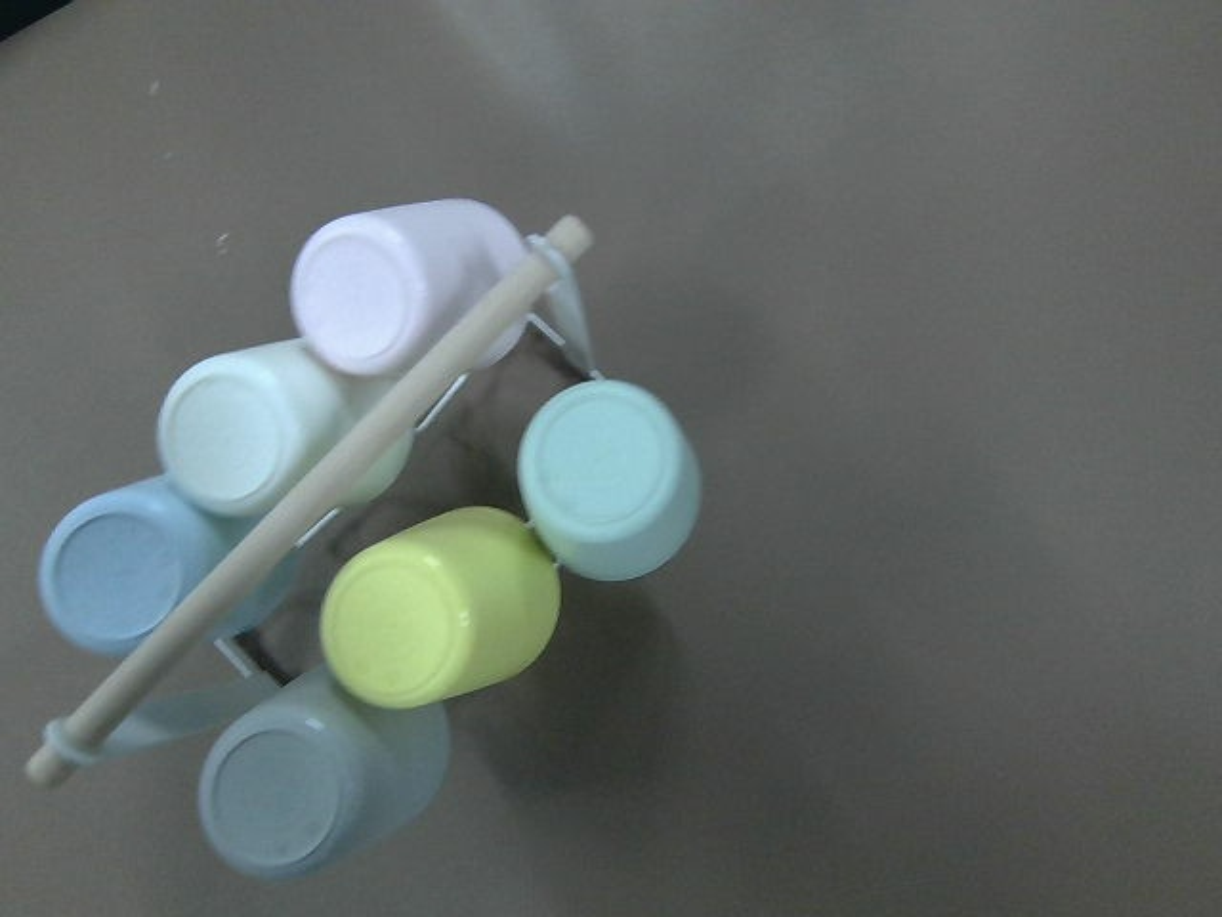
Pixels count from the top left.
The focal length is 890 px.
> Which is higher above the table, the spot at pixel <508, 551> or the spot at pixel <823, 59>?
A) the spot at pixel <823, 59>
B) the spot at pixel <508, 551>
B)
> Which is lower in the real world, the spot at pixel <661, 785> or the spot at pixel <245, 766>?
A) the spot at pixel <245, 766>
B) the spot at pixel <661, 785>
B)
